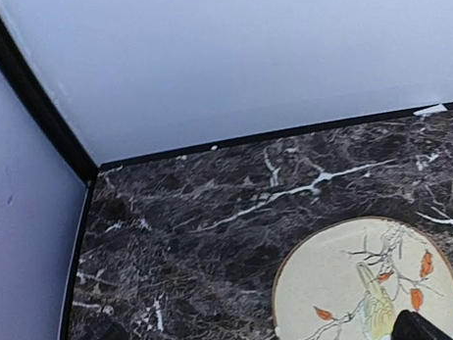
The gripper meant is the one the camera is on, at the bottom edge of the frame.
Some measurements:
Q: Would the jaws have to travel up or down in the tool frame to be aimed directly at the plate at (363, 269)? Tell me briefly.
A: It's down in the gripper's frame.
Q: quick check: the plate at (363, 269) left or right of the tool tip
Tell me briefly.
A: Right, as far as I can tell.
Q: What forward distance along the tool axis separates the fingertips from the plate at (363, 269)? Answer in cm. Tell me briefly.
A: 20.3 cm.
